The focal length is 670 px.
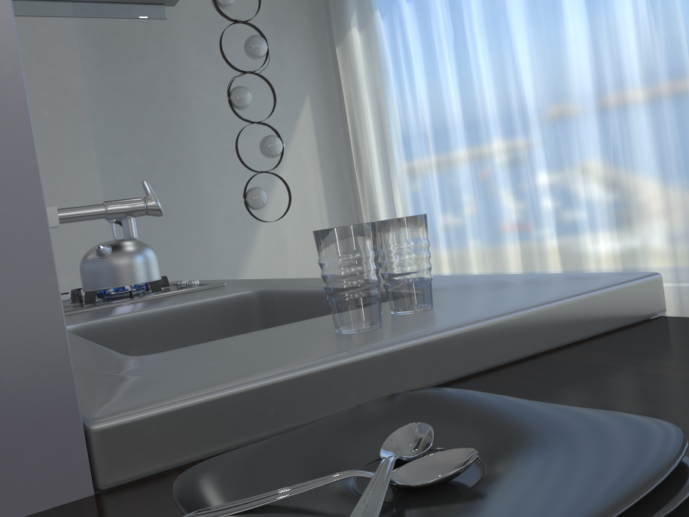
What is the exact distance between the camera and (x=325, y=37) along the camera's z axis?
556cm

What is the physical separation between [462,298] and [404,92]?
4.01 meters

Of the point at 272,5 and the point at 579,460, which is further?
the point at 272,5

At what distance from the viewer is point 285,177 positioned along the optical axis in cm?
532

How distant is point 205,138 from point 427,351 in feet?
15.0

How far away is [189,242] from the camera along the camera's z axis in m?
4.91

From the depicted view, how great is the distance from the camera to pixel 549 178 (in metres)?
3.67

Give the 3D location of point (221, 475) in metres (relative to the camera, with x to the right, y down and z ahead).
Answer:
(-0.07, 0.12, 0.38)

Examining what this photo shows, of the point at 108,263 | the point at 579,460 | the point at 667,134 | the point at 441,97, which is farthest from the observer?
the point at 441,97

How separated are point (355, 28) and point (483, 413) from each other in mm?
5073

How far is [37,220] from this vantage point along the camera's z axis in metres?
0.50

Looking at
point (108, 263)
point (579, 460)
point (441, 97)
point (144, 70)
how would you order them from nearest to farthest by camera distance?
point (579, 460), point (108, 263), point (441, 97), point (144, 70)

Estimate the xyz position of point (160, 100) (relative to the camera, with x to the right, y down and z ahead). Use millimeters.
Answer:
(-1346, -1153, 4833)

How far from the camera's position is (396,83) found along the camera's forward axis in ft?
15.5

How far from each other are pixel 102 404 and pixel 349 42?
5.01 m

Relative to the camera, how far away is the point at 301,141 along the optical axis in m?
5.41

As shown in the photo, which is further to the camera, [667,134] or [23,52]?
[23,52]

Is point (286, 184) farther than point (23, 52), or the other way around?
point (286, 184)

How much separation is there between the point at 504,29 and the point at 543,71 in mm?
426

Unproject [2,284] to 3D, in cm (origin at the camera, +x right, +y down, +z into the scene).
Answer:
(-25, 2, 48)

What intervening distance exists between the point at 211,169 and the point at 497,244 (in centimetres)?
220

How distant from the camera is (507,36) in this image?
12.7 ft

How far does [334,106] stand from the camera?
5.58m
